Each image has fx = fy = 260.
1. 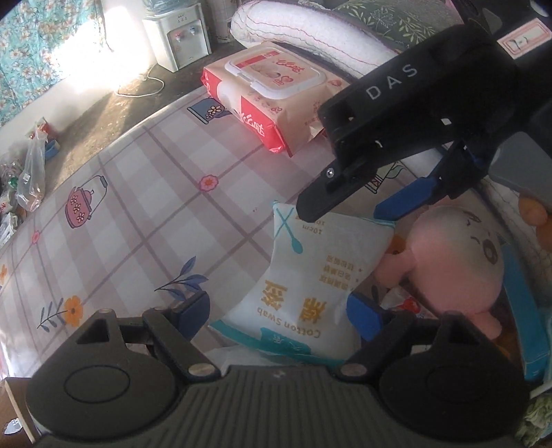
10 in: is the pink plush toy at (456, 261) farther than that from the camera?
No.

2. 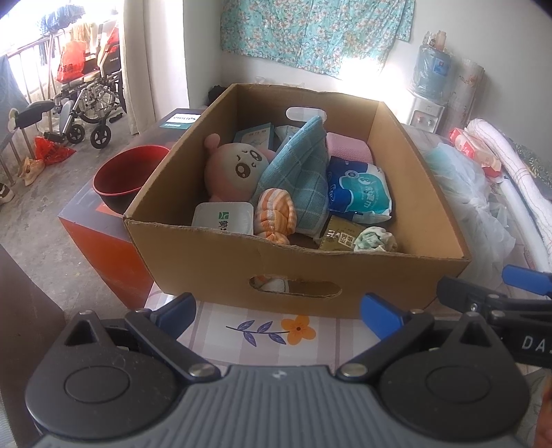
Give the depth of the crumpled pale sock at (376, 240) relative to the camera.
9.9 in.

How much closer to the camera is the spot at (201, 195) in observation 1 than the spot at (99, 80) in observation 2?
36.4 in.

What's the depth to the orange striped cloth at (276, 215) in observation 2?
10.6 in.

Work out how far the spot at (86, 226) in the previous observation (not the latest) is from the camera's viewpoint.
9.8 in.

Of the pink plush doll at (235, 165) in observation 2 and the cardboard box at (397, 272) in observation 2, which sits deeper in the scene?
The pink plush doll.

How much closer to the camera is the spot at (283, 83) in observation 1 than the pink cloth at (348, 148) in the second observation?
8.0 in.

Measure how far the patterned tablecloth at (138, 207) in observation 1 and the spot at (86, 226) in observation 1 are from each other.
3.2 in.

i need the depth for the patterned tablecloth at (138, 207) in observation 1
9.9 in.

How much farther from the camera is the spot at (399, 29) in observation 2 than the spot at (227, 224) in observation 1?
40.6 in.

